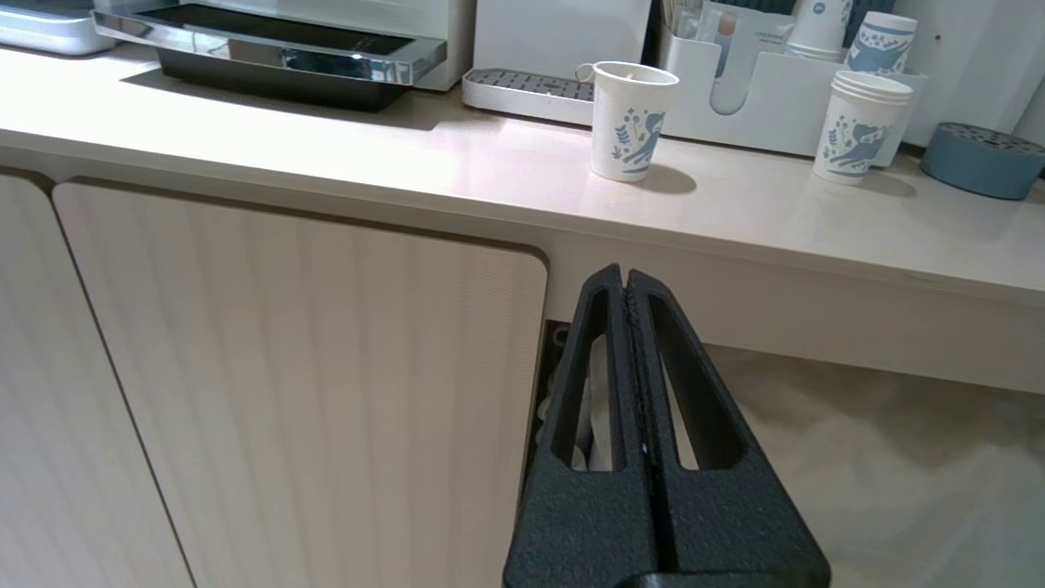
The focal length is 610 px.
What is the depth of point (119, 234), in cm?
49.4
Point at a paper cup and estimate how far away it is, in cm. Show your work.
Pixel: (813, 3)
Opposite edges: (795, 6), (848, 18)
Span in pixels = √((848 - 795)² + (18 - 6)²) = 54 px
True span ≈ 5.9 cm
Depth = focal length · true span / span in pixels = 610 · 5.9 / 54 = 66.6 cm
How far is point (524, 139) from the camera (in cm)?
60.4
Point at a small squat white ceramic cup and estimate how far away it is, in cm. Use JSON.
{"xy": [634, 86], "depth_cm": 48.8}
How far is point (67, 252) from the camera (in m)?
0.507
